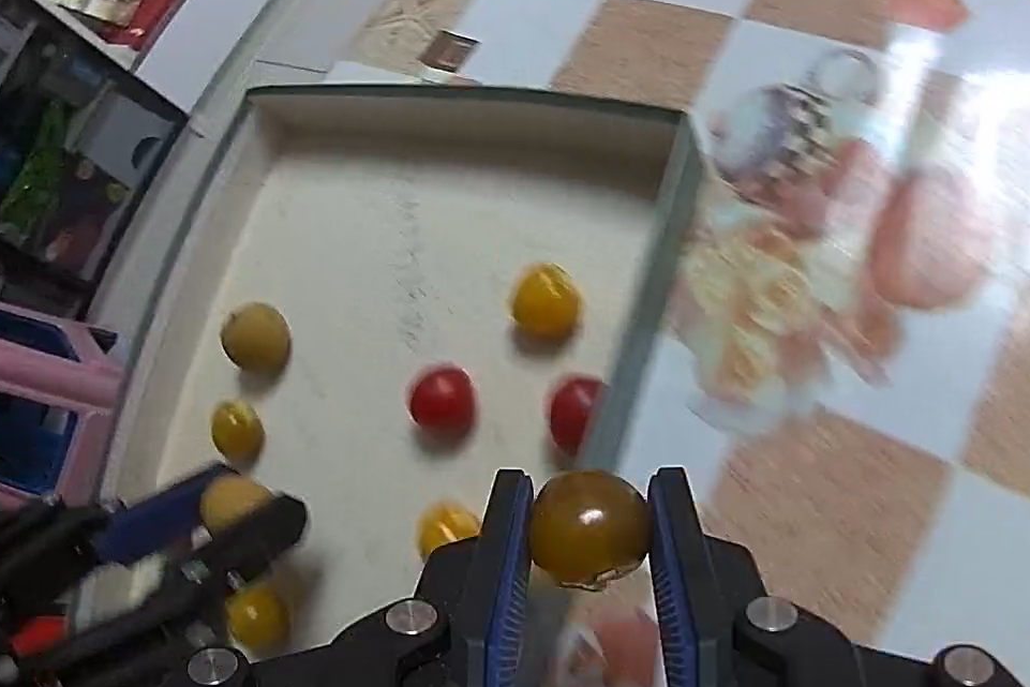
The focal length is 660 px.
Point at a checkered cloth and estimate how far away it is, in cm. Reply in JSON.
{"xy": [998, 495], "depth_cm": 15.7}
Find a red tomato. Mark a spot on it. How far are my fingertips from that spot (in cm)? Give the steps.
Where the fingertips would meet: pixel (592, 506), depth ≈ 12.9 cm
Red tomato: pixel (444, 404), depth ≈ 19.9 cm
Forward = object depth − fingertip depth = 19.9 − 12.9 = 7.0 cm
Right of the fingertips ≈ -4.5 cm
Down from the fingertips ≈ -1.2 cm
Distance = √(forward² + right² + down²) = √(7.0² + (-4.5)² + (-1.2)²) = 8.4 cm
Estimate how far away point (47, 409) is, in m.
0.996
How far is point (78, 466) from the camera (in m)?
0.931
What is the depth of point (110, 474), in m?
0.230
